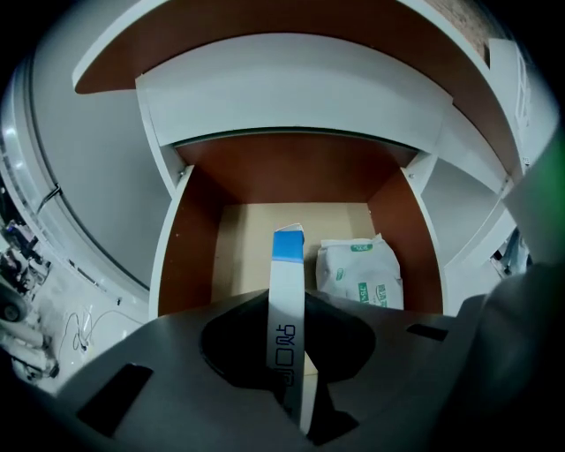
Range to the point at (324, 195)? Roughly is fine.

8 in

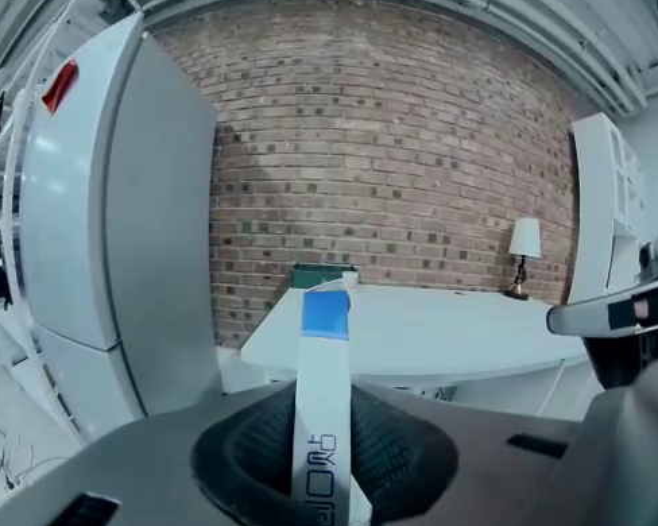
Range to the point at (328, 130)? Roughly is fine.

35 in

